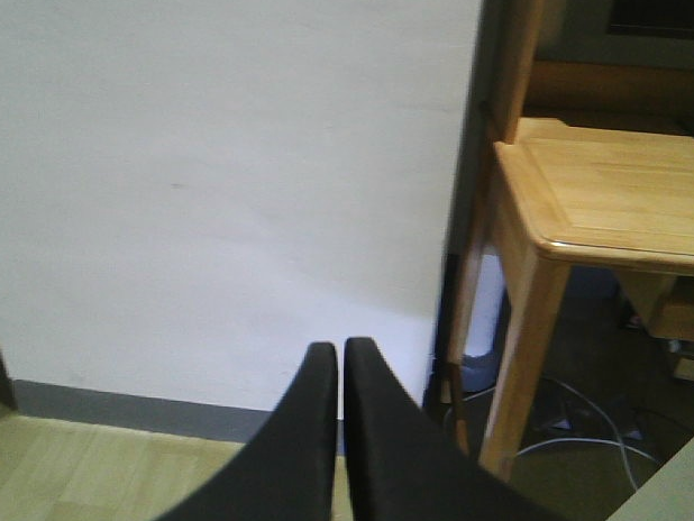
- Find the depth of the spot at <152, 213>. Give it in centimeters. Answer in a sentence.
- Looking through the camera, the spot at <152, 213> is about 94.9 cm away.
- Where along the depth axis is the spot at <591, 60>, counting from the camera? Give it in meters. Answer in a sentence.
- From where the picture was taken, the spot at <591, 60> is about 0.993 m away.
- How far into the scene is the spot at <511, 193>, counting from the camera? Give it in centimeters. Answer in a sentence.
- From the viewpoint of this photo, the spot at <511, 193> is 70.2 cm away.
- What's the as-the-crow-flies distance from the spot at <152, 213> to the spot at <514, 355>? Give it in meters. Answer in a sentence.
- The spot at <514, 355> lies at a distance from the spot at <152, 213> of about 0.627 m.
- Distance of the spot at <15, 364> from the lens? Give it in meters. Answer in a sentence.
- Relative to the camera, the spot at <15, 364> sits at a depth of 1.192 m.
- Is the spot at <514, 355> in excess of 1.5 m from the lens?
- No.
